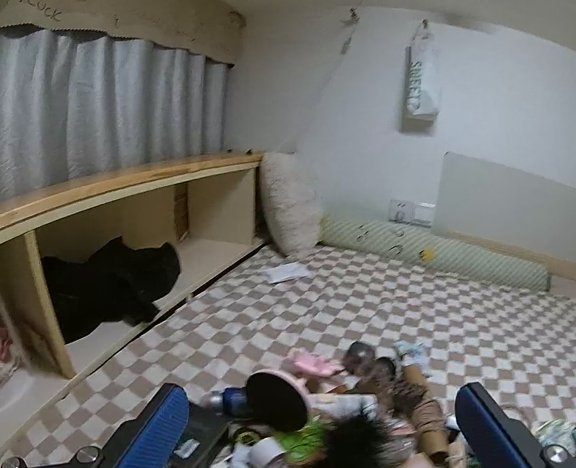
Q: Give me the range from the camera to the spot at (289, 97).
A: 120.4 centimetres
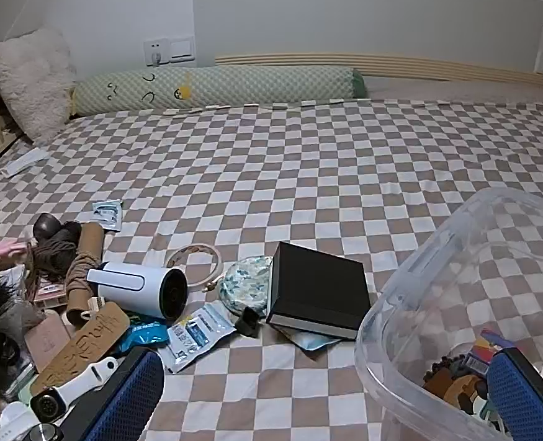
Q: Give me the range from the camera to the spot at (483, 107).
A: 99.1 centimetres
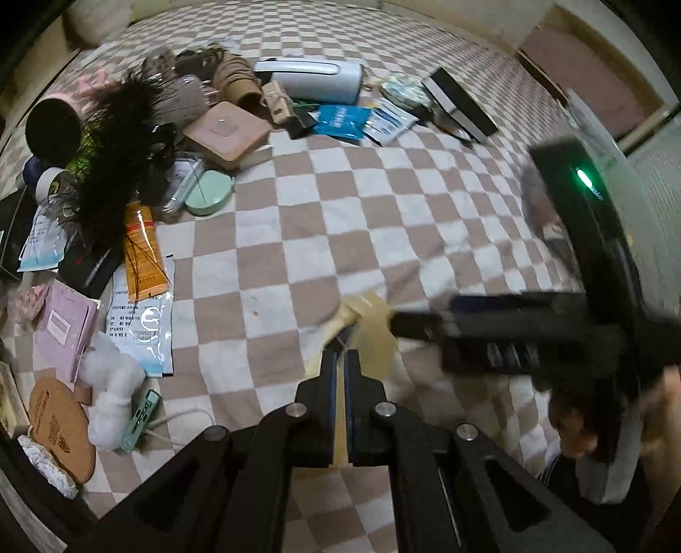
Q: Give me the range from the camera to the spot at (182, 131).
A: 18.9 centimetres
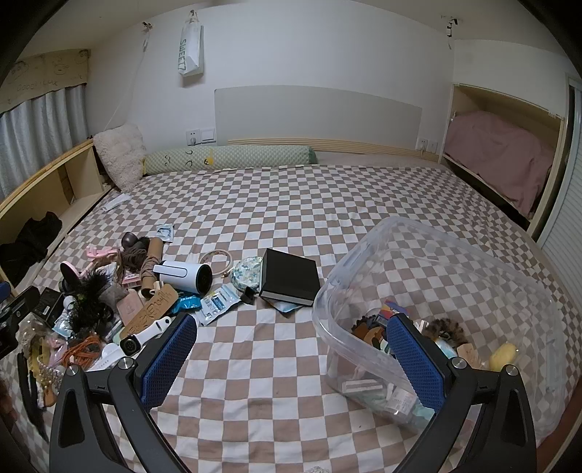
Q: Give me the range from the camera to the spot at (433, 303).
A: 42.5 centimetres
